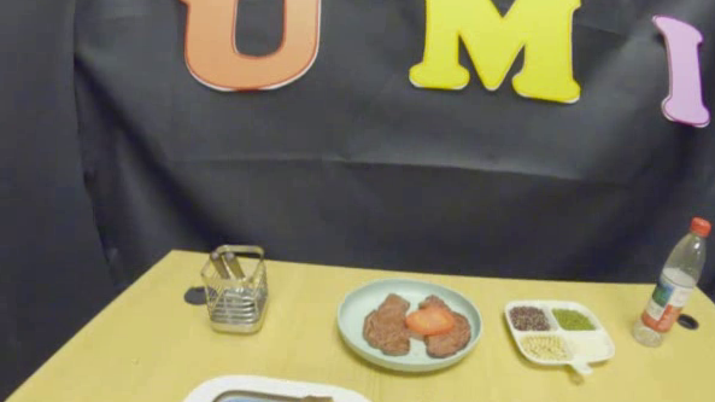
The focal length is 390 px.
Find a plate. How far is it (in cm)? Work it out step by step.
Location: (414, 291)
Edges: (338, 316), (481, 334)
Size in pixels = √((481 − 338)² + (334 − 316)²) = 144 px
Actual size ≈ 19.9 cm
Depth = focal length × actual size ÷ size in pixels = 390 × 19.9 ÷ 144 = 53.9 cm
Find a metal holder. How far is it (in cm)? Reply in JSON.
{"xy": [247, 306], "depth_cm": 49.0}
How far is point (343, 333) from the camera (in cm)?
48.3
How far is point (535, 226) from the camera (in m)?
0.740
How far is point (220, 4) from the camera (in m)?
0.613
